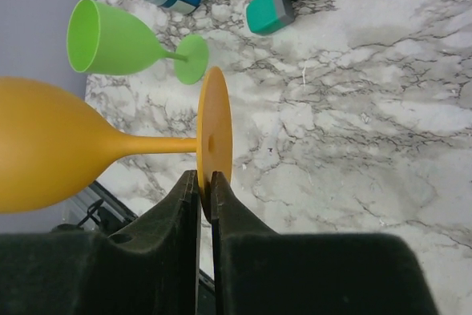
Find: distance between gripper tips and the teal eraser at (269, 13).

0.266 metres

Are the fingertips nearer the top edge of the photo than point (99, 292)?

yes

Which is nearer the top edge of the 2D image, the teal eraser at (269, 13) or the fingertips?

the teal eraser at (269, 13)

